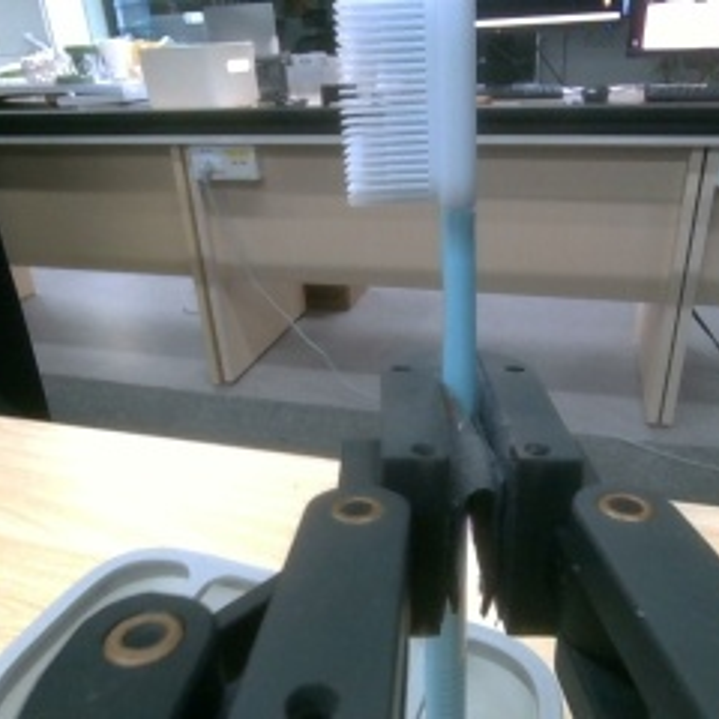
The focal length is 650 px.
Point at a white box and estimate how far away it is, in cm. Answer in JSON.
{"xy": [199, 76], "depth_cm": 146.5}
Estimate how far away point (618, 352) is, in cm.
192.8
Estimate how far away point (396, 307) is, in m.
2.281
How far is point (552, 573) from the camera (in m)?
0.078
